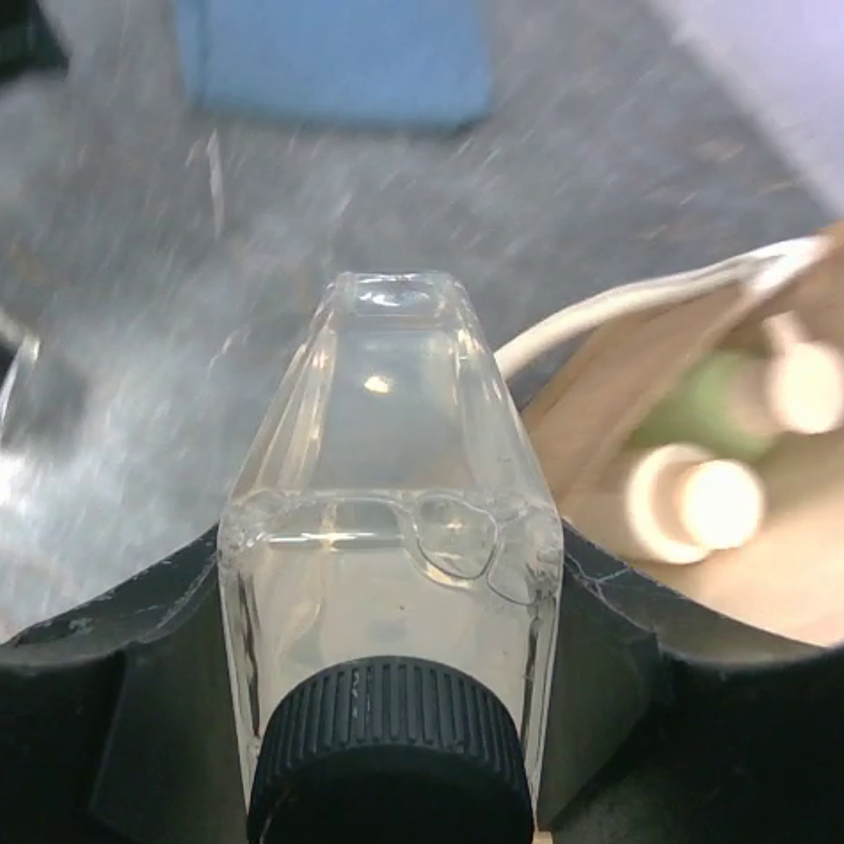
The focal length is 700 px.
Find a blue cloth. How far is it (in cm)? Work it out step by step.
Position in the image: (375, 63)
Opposite edges: (182, 64), (487, 64)
Span in the image = 487 - 182 = 305 px
Actual span ≈ 21.4 cm
Depth = focal length × actual span / span in the image = 700 × 21.4 / 305 = 49.1 cm
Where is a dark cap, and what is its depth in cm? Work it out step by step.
Position in the image: (391, 754)
Opposite edges: (260, 755), (521, 755)
Span in the image = 521 - 260 = 261 px
Actual span ≈ 3.3 cm
Depth = focal length × actual span / span in the image = 700 × 3.3 / 261 = 8.9 cm
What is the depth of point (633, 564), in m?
0.440
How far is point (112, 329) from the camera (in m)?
0.457
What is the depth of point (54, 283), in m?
0.452
